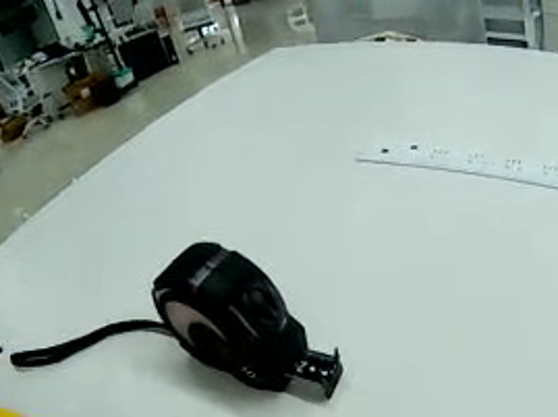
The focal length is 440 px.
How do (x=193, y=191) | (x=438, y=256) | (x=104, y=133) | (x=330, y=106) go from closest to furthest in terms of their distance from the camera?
(x=438, y=256) → (x=193, y=191) → (x=330, y=106) → (x=104, y=133)

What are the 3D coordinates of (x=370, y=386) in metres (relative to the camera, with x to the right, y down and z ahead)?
(0.058, 0.108, 0.251)

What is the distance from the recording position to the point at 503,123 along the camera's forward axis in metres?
0.521

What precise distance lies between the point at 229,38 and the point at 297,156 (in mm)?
5377

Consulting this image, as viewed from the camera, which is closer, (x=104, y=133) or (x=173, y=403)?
(x=173, y=403)

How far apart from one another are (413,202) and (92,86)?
187.93 inches

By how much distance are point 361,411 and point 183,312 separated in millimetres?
124

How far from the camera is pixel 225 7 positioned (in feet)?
19.267

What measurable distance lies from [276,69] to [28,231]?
0.602 meters

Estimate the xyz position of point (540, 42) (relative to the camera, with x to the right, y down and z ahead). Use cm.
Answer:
(178.7, -124.9, 251.3)

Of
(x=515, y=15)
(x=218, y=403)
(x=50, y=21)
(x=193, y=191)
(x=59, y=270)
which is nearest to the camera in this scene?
(x=218, y=403)

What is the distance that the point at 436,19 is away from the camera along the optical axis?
0.990 meters

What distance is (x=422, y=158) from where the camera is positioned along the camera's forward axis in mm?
474

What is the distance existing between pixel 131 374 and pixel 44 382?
88mm

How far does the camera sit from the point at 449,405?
0.226 metres

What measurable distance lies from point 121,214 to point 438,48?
738mm

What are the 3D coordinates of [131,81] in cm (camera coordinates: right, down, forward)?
(-161.0, -149.6, 466.4)

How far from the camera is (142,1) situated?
210.63 inches

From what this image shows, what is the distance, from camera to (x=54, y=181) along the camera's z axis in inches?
118.52

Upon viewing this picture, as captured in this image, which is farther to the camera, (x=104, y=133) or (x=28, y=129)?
(x=28, y=129)

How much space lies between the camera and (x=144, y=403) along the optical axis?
10.76 inches

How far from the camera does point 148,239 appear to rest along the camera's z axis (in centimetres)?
45.3

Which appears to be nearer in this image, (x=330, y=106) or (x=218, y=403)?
(x=218, y=403)
